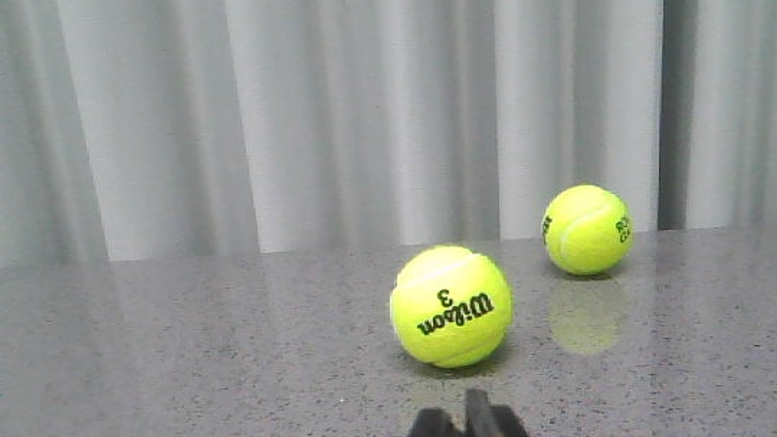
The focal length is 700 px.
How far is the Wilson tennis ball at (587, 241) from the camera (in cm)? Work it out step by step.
Physical span ≈ 6.7 cm
Endpoints: (587, 184), (587, 273)
Apparent span = 273 - 184 = 89 px
Depth = focal length · physical span / apparent span = 700 · 6.7 / 89 = 52.7 cm
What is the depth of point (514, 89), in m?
0.621
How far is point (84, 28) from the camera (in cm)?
59.5
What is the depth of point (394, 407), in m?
0.356
